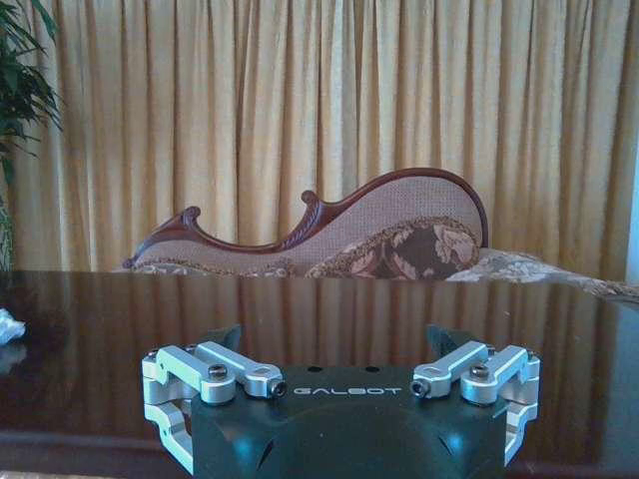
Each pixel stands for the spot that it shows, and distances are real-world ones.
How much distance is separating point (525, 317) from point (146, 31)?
259.7 cm

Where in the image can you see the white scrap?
(7,326)

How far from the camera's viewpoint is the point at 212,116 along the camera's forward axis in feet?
7.67

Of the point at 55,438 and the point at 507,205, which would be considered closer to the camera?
the point at 55,438

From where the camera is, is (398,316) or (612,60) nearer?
(398,316)

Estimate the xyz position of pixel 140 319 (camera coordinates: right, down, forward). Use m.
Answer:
(-0.192, 0.085, 0.426)

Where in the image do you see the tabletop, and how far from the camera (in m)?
(320,309), 0.469 m

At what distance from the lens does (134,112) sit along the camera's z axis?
235.2 centimetres

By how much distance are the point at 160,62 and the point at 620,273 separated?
3.00m

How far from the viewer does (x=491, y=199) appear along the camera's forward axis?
89.47 inches

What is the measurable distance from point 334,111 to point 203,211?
99.3cm

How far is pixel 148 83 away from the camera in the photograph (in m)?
2.33

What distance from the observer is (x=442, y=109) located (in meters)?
2.27

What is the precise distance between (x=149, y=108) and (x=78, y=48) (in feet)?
1.81

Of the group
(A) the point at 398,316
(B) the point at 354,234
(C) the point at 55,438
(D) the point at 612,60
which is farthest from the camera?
(D) the point at 612,60

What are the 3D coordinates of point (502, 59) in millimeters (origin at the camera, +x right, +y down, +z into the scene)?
(1067, -1042, 2209)

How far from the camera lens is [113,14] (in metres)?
2.30

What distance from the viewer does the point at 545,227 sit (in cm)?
223.4

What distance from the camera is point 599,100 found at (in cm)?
220.5
